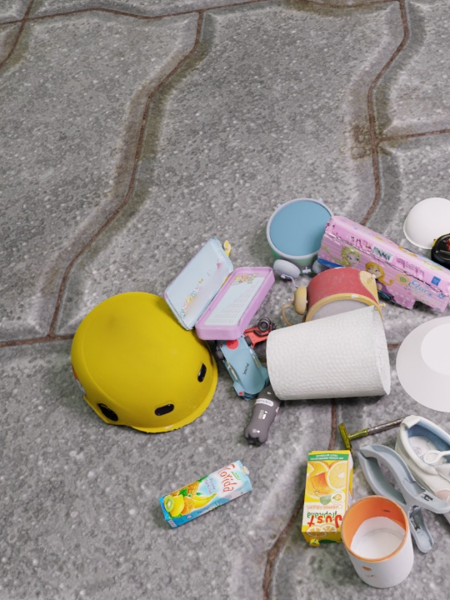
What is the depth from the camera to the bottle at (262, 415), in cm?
114.1
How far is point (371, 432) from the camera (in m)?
1.09
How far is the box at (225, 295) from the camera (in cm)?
123.2
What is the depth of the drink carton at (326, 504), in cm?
103.6
